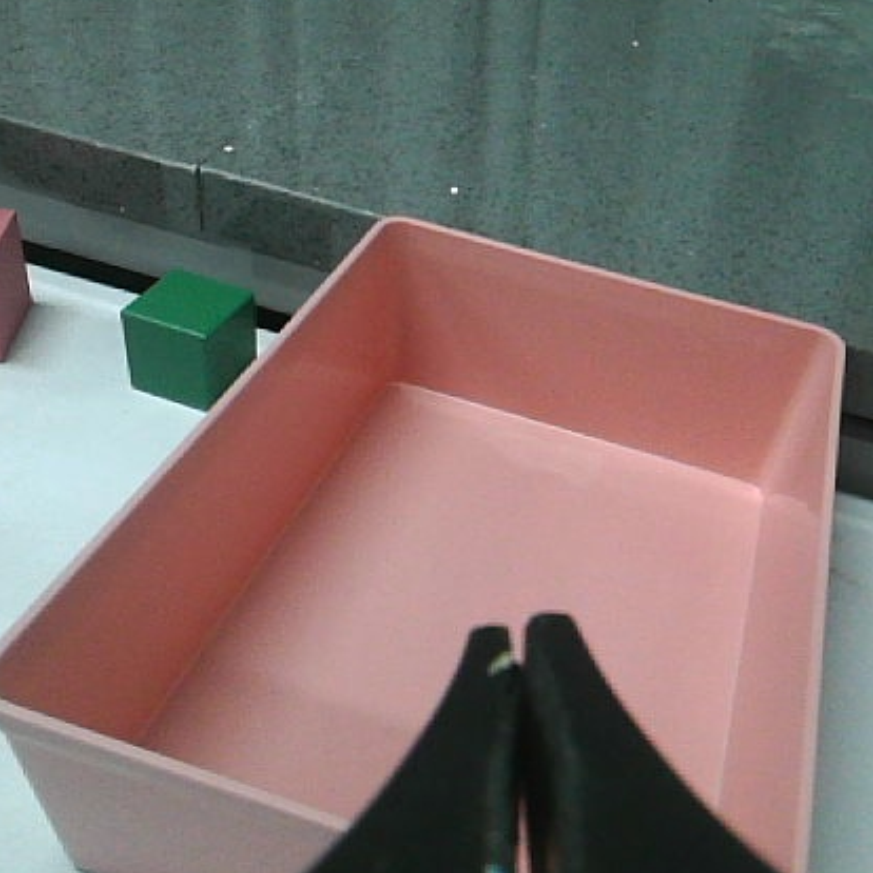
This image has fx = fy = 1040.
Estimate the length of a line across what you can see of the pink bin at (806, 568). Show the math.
Actual span ≈ 25.2 cm
Edge pixels: (86, 554), (826, 606)
Span in pixels = √((826 − 86)² + (606 − 554)²) = 742 px
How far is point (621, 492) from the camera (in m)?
0.54
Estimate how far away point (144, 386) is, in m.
0.55
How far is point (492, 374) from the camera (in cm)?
56.4
